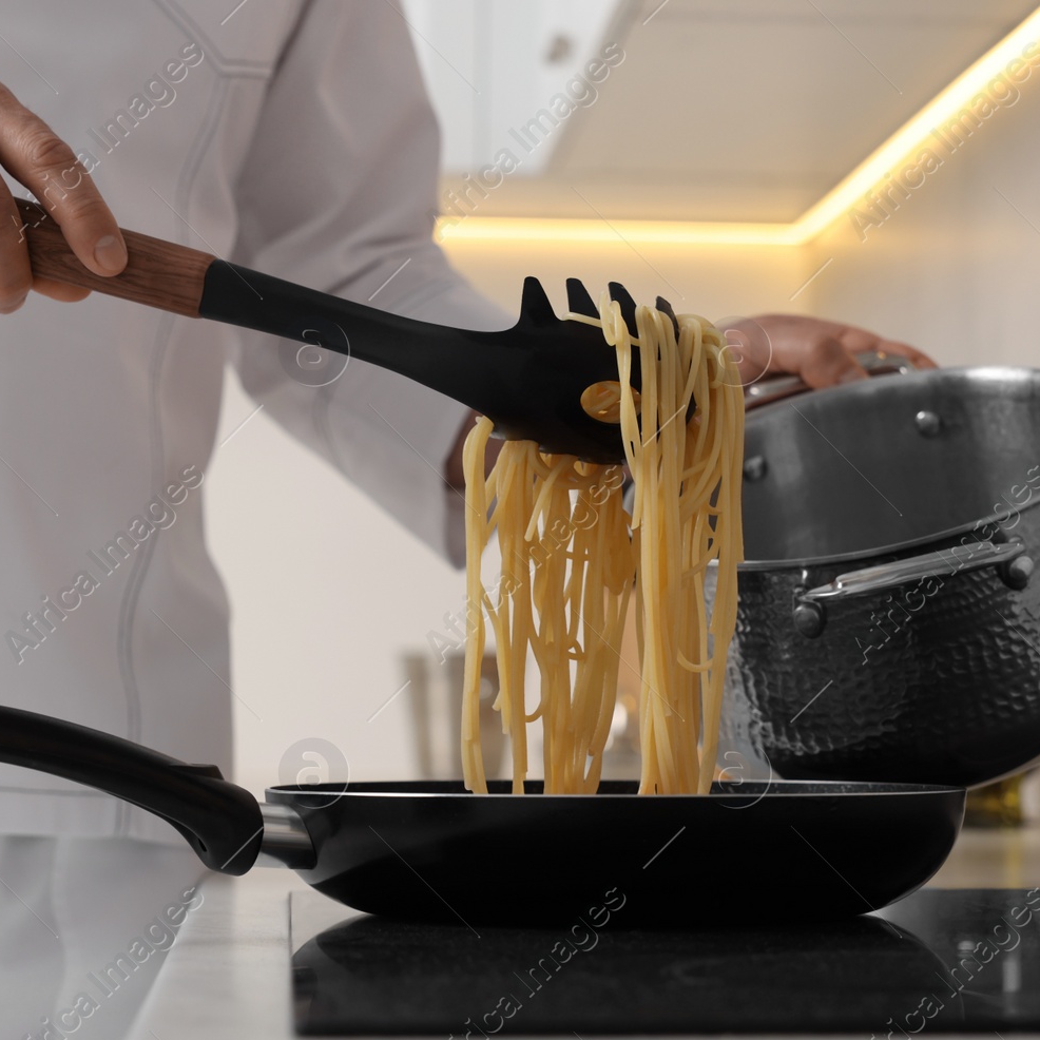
| length (the cooked spaghetti located at (614,569)) | 18.4 centimeters |
| the cooked spaghetti located at (614,569) width | 10.4 centimeters |
| measured depth of the cooked spaghetti located at (614,569) | 82.8 centimeters |
| distance from camera to the black metal pot located at (930,577) | 73.5 centimeters |
